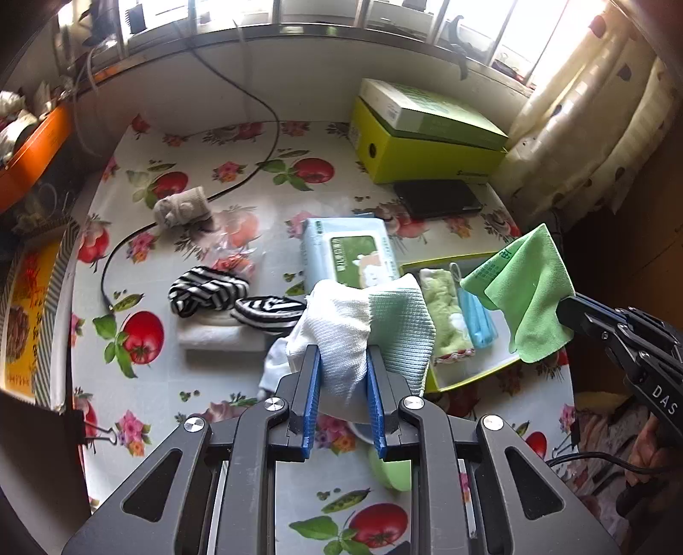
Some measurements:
- What's the distance from my viewpoint to the folded white towel at [213, 335]?
- 24.5 centimetres
- please estimate depth for the green lid at [388, 470]
- 18.3 centimetres
- Can you measure the green lid at [388, 470] to the folded white towel at [213, 335]?
- 21.1 centimetres
- Tell me how far into the scene pixel [510, 378] sits, measured from the camera.
- 29.5 centimetres
- Does the gap between the lens and the rolled beige sock at [183, 209] exceed 10 centimetres? Yes or no?
- yes
